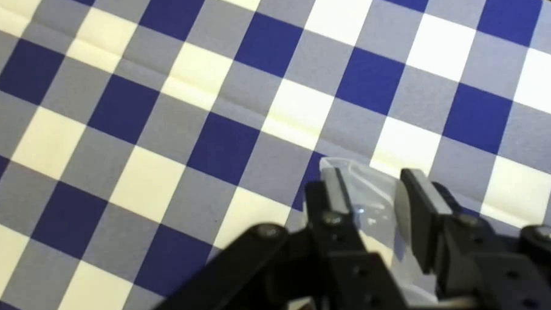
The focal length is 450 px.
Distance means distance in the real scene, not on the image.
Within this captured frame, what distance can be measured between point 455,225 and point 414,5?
0.258m

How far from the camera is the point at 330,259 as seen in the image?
0.103m

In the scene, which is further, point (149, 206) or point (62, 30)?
point (62, 30)

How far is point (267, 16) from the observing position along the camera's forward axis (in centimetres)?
34.3

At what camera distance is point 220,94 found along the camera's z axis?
0.331 meters

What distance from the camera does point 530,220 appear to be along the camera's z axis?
11.79 inches

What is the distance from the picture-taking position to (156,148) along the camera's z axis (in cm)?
32.5

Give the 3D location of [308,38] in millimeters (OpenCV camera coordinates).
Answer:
(25, -89, 337)

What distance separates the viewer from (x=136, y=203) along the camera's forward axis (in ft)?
1.040

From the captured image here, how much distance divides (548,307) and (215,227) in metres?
0.244

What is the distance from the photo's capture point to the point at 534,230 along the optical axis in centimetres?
12.1

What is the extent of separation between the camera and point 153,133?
32.7 centimetres

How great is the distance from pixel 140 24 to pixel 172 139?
0.098m

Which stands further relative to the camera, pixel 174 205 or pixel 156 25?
pixel 156 25

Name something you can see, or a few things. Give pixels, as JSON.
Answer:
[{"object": "clear handle", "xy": [372, 219]}]

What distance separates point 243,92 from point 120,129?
9.4 centimetres

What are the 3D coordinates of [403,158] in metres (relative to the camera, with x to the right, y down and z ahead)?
(0.090, 0.003, 0.314)
